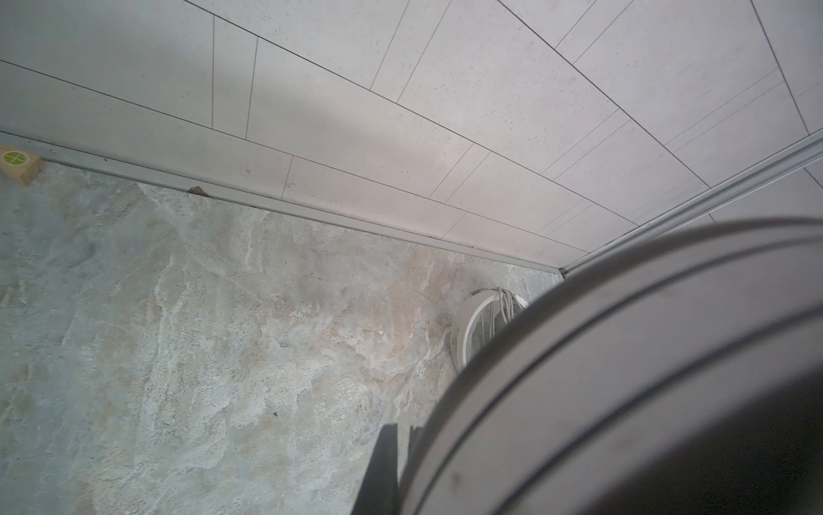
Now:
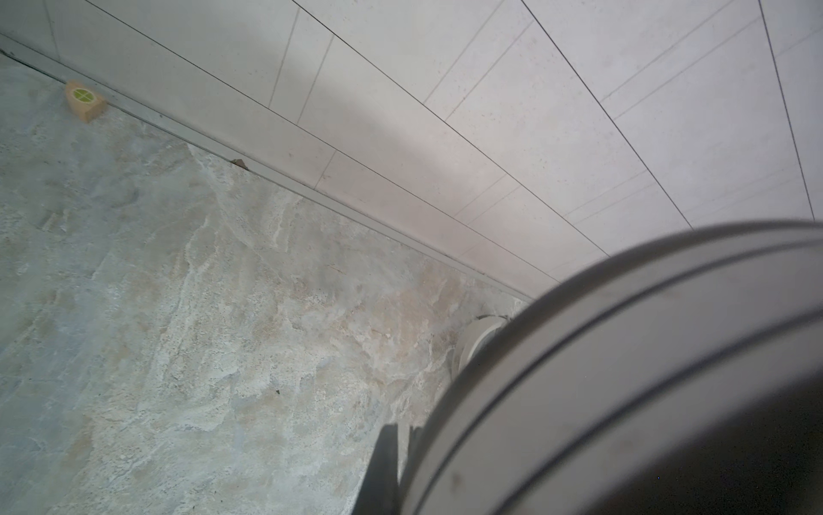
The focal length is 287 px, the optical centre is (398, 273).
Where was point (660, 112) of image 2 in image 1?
[621, 44]
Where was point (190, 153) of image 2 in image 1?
[142, 193]
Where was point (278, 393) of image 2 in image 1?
[276, 415]
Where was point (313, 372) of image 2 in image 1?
[308, 387]
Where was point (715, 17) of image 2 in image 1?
out of view
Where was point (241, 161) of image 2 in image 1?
[198, 188]
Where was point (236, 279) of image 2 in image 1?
[213, 311]
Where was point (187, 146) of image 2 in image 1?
[137, 185]
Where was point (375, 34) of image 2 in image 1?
[300, 26]
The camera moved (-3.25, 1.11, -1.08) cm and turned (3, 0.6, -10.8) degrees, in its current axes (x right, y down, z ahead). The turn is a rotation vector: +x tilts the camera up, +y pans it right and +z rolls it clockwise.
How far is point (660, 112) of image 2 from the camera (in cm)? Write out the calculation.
Match in image 1: (621, 44)
Lens distortion: small, but non-square pixels can throw off triangulation
Depth by eye ≈ 36.3 cm
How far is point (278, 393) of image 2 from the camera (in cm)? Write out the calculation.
Match in image 1: (276, 415)
Lens distortion: small, but non-square pixels can throw off triangulation
Depth by eye ≈ 32.6 cm
